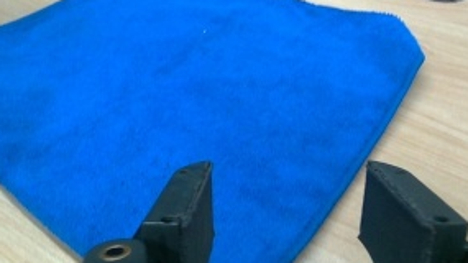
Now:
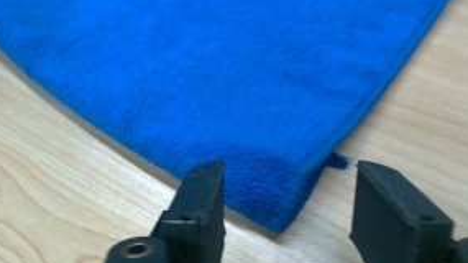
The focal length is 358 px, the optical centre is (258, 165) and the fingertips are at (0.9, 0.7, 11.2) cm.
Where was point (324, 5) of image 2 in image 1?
[282, 120]
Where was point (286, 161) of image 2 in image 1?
out of view
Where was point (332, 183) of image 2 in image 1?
out of view
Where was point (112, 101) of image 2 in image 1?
[78, 216]
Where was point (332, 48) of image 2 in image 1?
[287, 164]
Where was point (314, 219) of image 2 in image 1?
out of view
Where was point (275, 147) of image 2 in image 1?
out of view
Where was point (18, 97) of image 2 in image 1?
out of view
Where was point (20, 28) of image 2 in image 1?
out of view
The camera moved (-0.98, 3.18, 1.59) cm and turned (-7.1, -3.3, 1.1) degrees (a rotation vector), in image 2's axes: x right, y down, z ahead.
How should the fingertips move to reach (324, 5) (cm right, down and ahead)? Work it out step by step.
Match in image 1: (282, 120)
Lens distortion: small
Corrected for the turn = (282, 120) rotated by (7.1, 3.3, -1.1) degrees = (302, 73)
Parallax in y = 73 - 5 = 68 px
Pixels from centre = 73 - 165 = -92 px
Depth = (focal length * move down - pixels from centre * move ahead) / parallax = (358 * 3.18 - (-92) * 1.59) / 68 = (1138.44 - (-146.28)) / 68 = 1284.72 / 68 = 18.9 cm
Right of the camera = (x - centre x) * depth / focal length = (324 - 258) * 18.9 / 358 = 3.5 cm
Down from the camera = (y - centre y) * depth / focal length = (5 - 165) * 18.9 / 358 = -8.4 cm
Offset = (right, down, depth) - fingertips = (3.5, -8.4, 18.9) - (0.9, 0.7, 11.2) = (2.6, -9.1, 7.7) cm
Between the fingers? no
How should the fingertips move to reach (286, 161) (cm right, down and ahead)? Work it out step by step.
Match in image 1: out of view, so can't triangulate
Depth by eye: about 13.7 cm
Right of the camera = (x - centre x) * depth / focal length = (286 - 258) * 13.7 / 358 = 1.1 cm
Down from the camera = (y - centre y) * depth / focal length = (161 - 165) * 13.7 / 358 = -0.2 cm
Offset = (right, down, depth) - fingertips = (1.1, -0.2, 13.7) - (0.9, 0.7, 11.2) = (0.2, -0.9, 2.5) cm
Between the fingers? no
